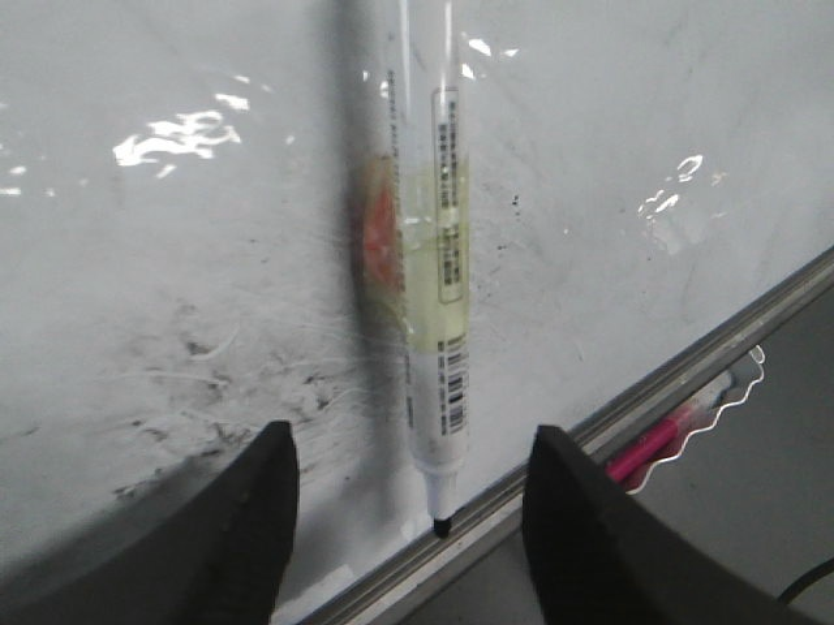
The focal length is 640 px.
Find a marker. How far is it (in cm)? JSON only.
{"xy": [424, 68], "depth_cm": 13.2}
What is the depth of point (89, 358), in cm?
13.0
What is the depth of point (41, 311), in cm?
12.3
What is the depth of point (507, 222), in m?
0.19
